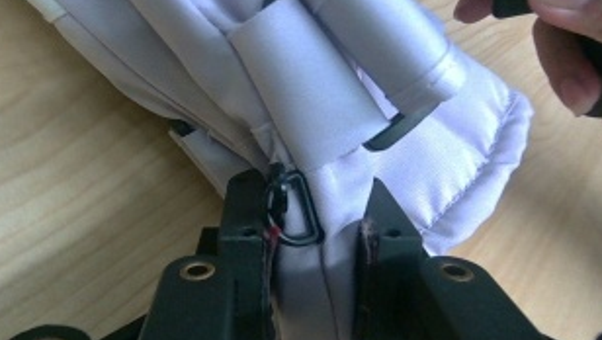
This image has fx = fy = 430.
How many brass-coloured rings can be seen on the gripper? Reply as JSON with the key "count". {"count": 2}
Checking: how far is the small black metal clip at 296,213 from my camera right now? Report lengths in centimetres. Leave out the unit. 8.6
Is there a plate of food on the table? No, there is no plate of food in view.
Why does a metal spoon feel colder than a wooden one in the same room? Metal conducts heat away from your hand faster than wood does.
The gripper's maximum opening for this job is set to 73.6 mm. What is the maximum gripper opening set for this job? 73.6 mm
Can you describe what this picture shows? A black gripper is positioned around a folded pale lilac fabric item with a small black clip on it, lying on a light wood-grain surface, with part of a hand at the top right.
